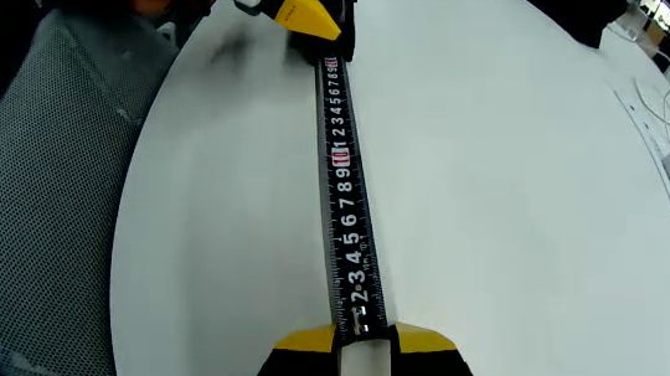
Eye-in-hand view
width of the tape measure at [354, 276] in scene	0.024 meters.
